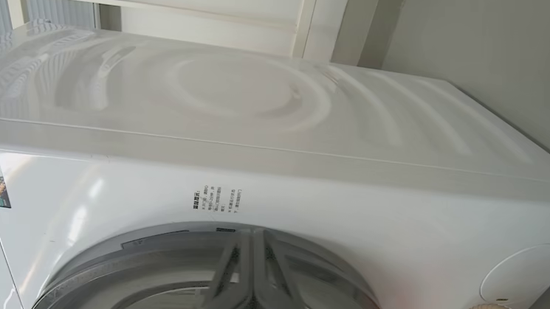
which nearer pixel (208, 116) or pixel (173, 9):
Pixel (208, 116).
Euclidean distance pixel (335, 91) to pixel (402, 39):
57 cm.
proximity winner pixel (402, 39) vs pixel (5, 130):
Pixel (5, 130).
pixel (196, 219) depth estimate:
38 cm.
